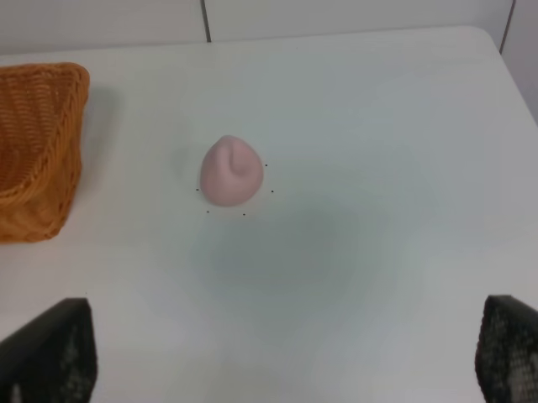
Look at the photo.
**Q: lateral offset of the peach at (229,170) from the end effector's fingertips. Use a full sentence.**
Measured sideways from the fingers, the position of the peach at (229,170) is 3.9 centimetres to the left.

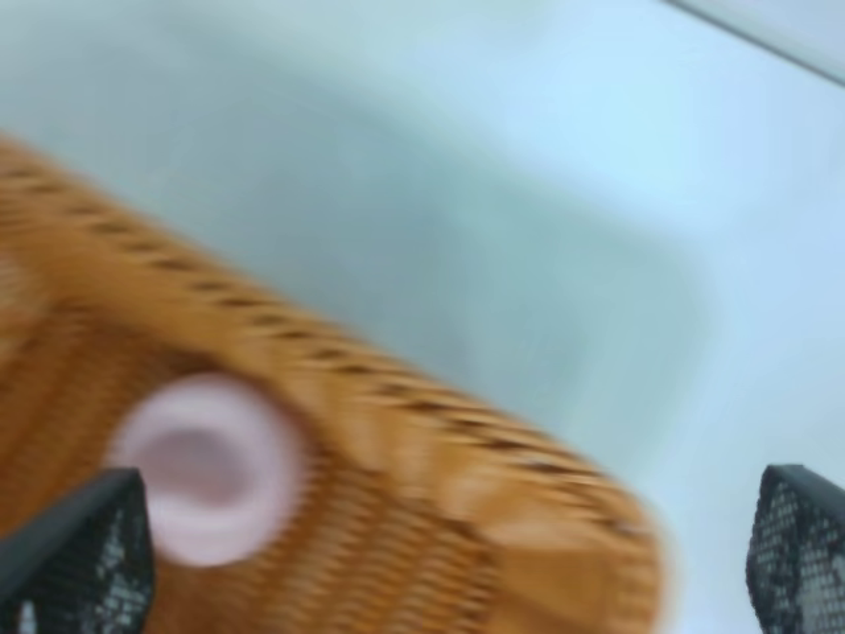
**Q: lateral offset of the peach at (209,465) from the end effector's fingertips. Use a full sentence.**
Measured sideways from the fingers, the position of the peach at (209,465) is 8.0 centimetres to the left.

